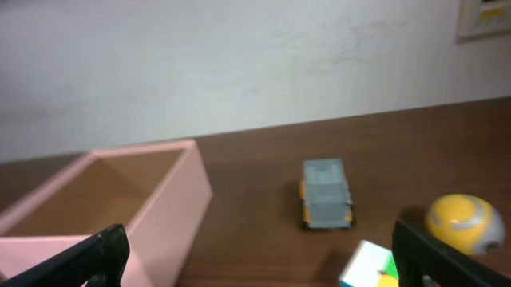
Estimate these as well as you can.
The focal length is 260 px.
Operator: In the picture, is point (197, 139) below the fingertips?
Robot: no
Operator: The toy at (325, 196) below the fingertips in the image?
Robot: no
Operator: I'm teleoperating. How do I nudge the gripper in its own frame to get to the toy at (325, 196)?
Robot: 79 mm right; 104 mm down; 166 mm forward
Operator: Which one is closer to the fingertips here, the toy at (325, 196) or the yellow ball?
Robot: the toy
